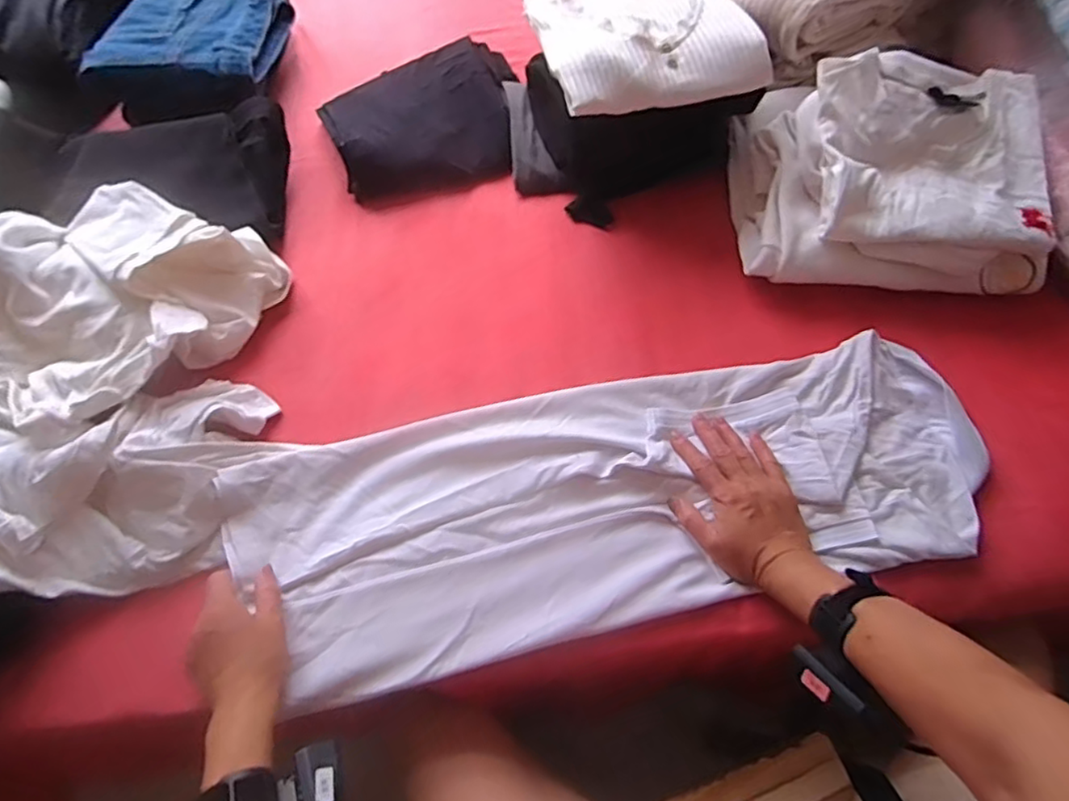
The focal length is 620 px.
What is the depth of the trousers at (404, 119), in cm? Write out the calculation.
Opposite edges: (336, 150), (516, 76)
Actual span ≈ 25.4 cm
Span in pixels = √((516 - 336)² + (150 - 76)²) = 195 px
Depth = focal length × actual span / span in pixels = 620 × 25.4 / 195 = 80.8 cm
